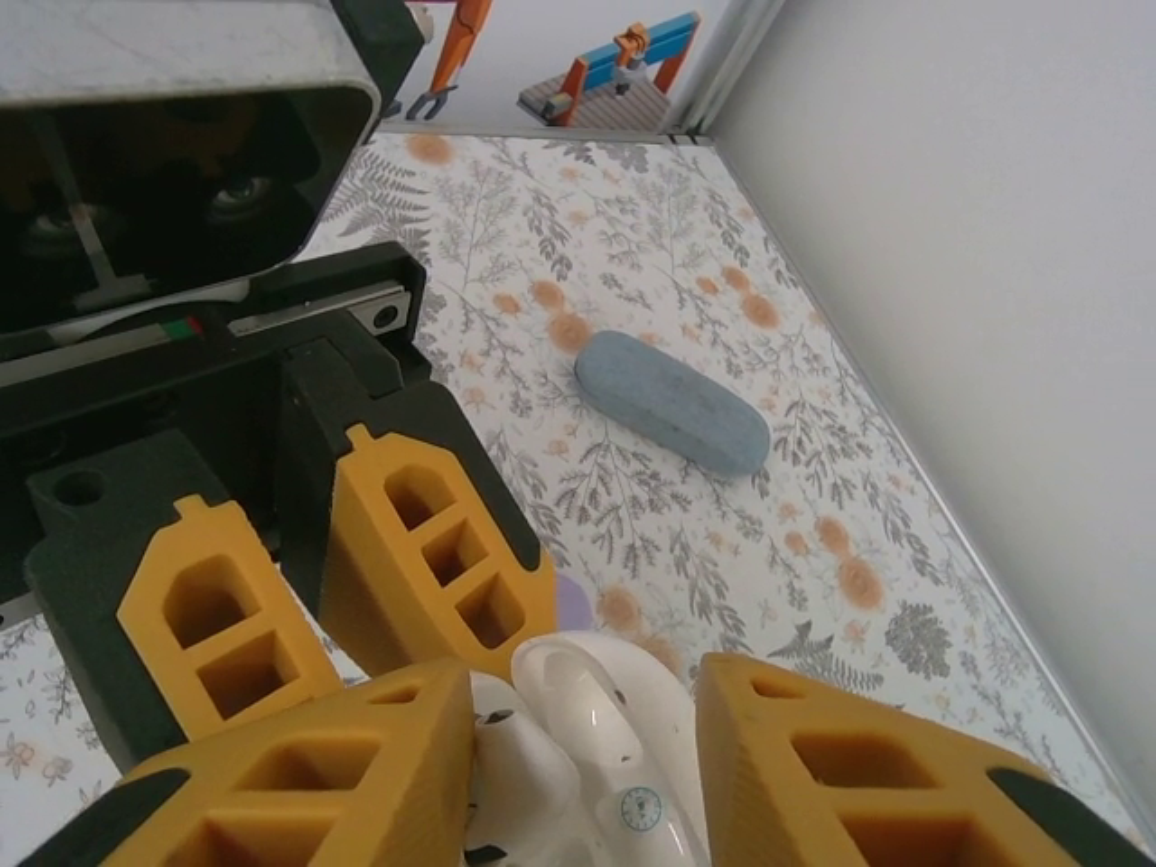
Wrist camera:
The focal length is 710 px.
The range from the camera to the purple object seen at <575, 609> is 0.442m.
